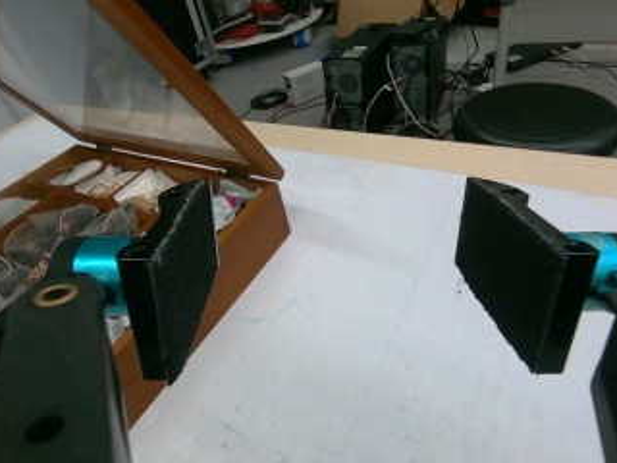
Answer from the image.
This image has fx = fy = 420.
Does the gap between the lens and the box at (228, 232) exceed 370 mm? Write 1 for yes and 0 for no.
0

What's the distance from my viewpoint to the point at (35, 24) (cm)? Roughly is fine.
24 cm

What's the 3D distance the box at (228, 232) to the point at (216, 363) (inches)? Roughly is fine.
3 in

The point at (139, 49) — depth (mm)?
212 mm

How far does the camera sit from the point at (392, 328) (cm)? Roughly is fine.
26 cm

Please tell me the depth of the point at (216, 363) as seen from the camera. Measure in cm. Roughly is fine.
27 cm

